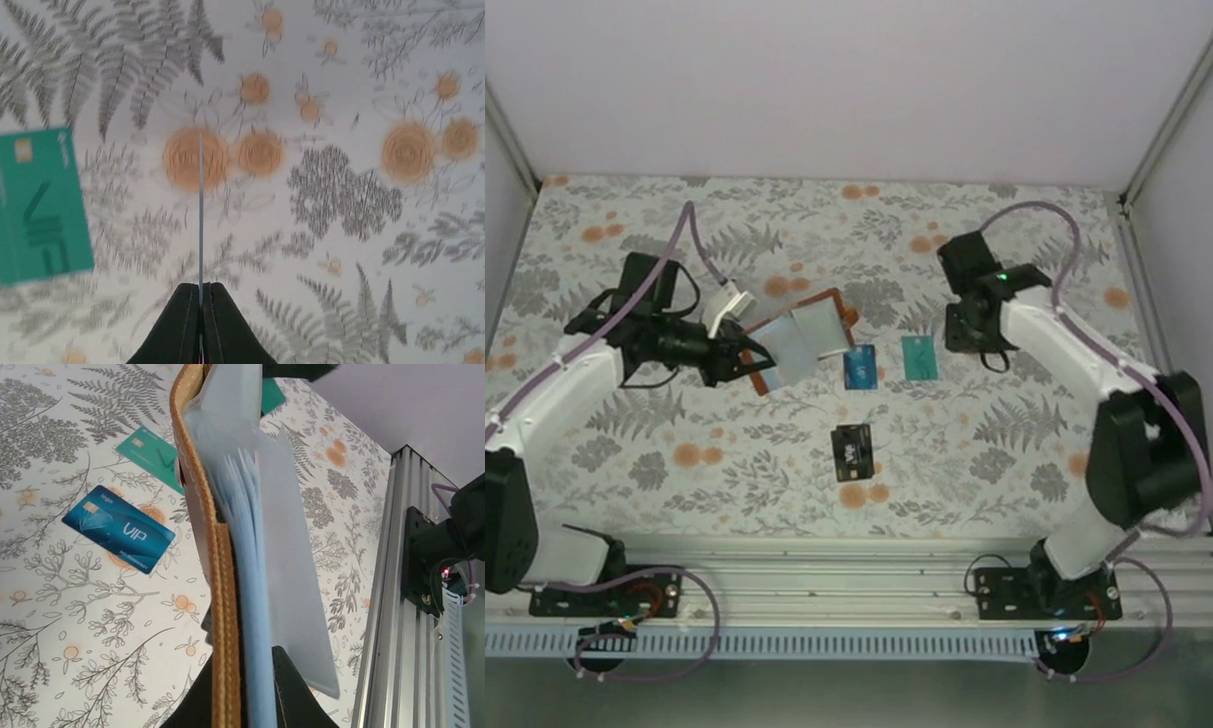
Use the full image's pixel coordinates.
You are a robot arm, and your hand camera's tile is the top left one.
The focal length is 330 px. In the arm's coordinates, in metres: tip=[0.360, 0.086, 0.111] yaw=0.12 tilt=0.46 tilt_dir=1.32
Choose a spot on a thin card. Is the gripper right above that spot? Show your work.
Thin card: at (200, 212)
Where the gripper would land: (177, 239)
Error right in the image ≈ 0.014 m
Error up in the image ≈ 0.015 m
Image right, in the arm's axes = (cos(yaw), sin(yaw)) = (cos(0.12), sin(0.12)) = (0.993, 0.120)
Image up, in the arm's axes = (-sin(yaw), cos(yaw)) = (-0.120, 0.993)
Move = error right × image right + error up × image up = 0.014 × (0.993, 0.120) + 0.015 × (-0.120, 0.993) = (0.012, 0.017) m
New position = tip + move = (0.360, 0.086) + (0.012, 0.017) = (0.372, 0.103) m
Length of the move = √(0.012² + 0.017²) = 0.021 m
Lined up (within 0.02 m)? 0.021 ≥ 0.02, so no
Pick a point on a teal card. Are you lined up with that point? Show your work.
Teal card: at (31, 205)
Where the gripper would land: (177, 239)
Error right in the image ≈ -0.082 m
Error up in the image ≈ 0.022 m
Image right, in the arm's axes = (cos(yaw), sin(yaw)) = (cos(0.12), sin(0.12)) = (0.993, 0.120)
Image up, in the arm's axes = (-sin(yaw), cos(yaw)) = (-0.120, 0.993)
Move = error right × image right + error up × image up = -0.082 × (0.993, 0.120) + 0.022 × (-0.120, 0.993) = (-0.084, 0.012) m
New position = tip + move = (0.360, 0.086) + (-0.084, 0.012) = (0.276, 0.098) m
Length of the move = √((-0.084)² + 0.012²) = 0.085 m
Lined up (within 0.02 m)? 0.085 ≥ 0.02, so no
